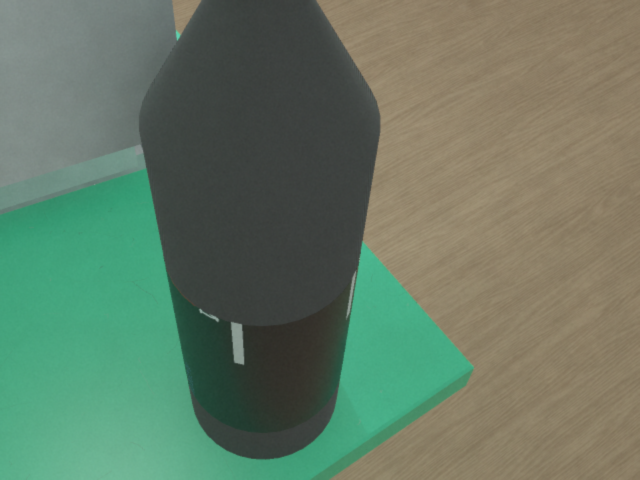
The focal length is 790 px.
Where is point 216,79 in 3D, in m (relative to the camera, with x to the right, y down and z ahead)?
(-0.032, -0.050, 0.246)

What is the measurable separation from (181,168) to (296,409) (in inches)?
7.16

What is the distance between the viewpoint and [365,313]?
1.678 ft

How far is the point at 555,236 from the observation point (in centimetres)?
155.8

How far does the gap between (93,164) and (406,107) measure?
1.288 meters

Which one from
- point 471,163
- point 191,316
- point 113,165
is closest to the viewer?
point 191,316

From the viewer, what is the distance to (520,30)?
192.1 centimetres

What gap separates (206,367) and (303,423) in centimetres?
7.8

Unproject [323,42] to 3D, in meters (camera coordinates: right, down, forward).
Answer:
(0.001, -0.063, 0.251)

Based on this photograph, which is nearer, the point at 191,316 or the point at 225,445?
the point at 191,316

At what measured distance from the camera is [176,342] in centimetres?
49.2

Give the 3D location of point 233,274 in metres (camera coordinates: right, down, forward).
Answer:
(-0.032, 0.013, 0.296)

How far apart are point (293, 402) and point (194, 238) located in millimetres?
140

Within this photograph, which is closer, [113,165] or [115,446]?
[115,446]

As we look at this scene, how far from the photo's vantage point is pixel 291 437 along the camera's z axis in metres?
0.433

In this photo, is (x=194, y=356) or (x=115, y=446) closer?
(x=194, y=356)

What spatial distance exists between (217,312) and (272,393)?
2.92 inches

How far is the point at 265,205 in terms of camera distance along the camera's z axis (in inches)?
10.32

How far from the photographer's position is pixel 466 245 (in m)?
1.534

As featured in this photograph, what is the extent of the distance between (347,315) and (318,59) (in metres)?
0.153

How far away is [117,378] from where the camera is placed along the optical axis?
1.562 ft

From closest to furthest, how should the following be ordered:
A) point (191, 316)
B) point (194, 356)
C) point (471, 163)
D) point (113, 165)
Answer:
point (191, 316), point (194, 356), point (113, 165), point (471, 163)

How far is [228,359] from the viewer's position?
1.164 feet
